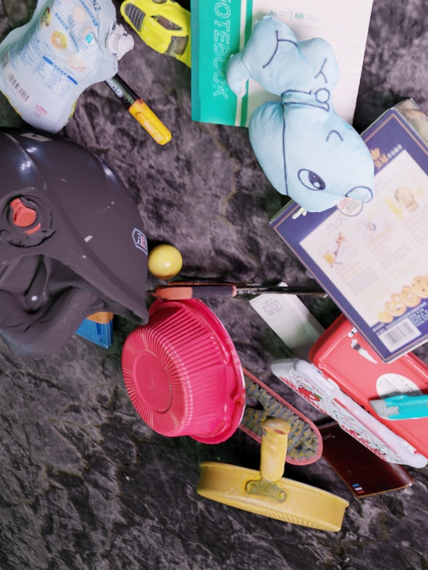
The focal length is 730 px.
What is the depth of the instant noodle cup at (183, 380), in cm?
86.9
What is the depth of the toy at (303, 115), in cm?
61.0
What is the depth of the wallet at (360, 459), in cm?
90.6
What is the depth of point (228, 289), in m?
0.763
